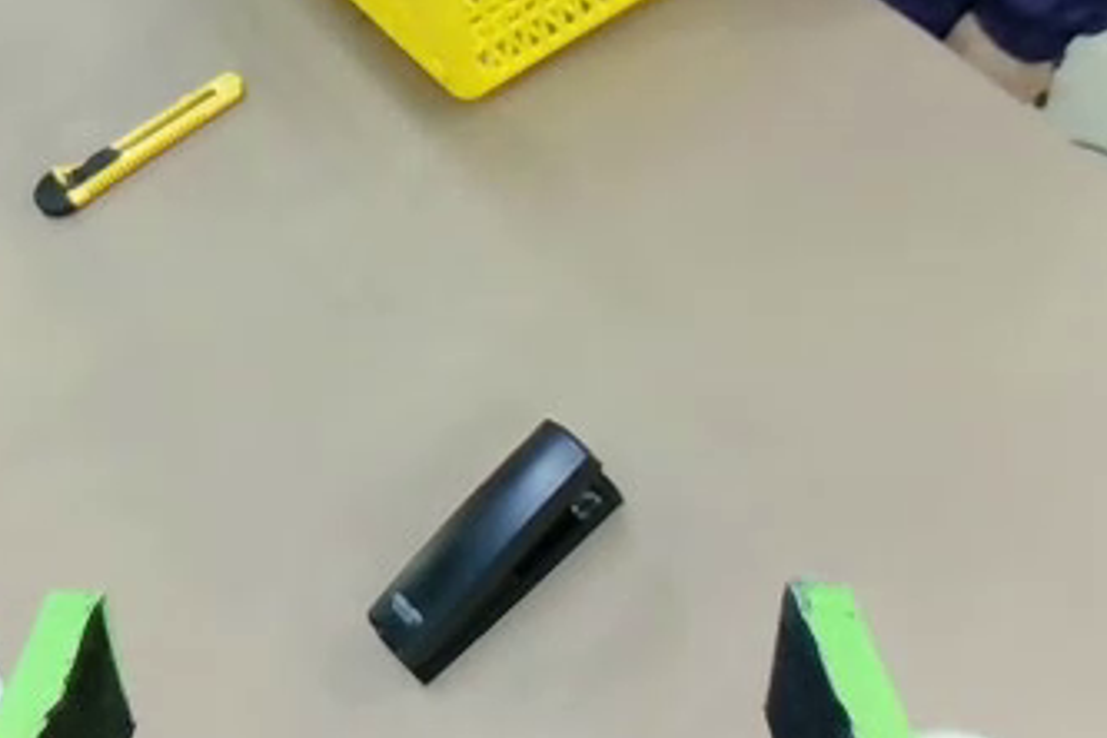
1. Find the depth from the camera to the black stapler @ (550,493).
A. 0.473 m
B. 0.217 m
A.
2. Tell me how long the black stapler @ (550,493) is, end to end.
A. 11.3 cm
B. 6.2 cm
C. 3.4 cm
A.
